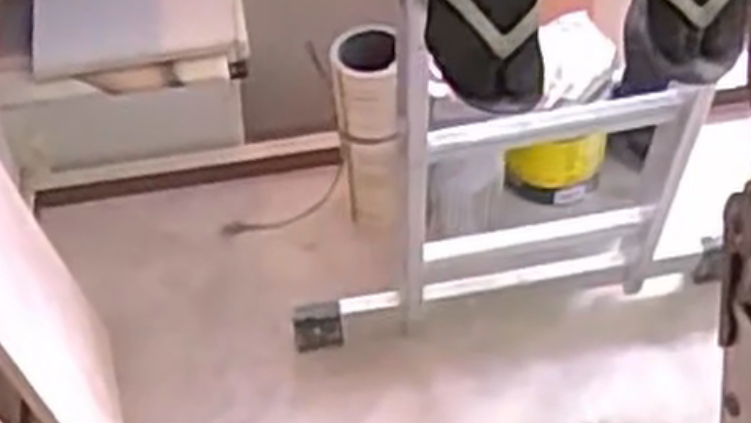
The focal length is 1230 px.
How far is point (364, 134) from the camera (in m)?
1.882
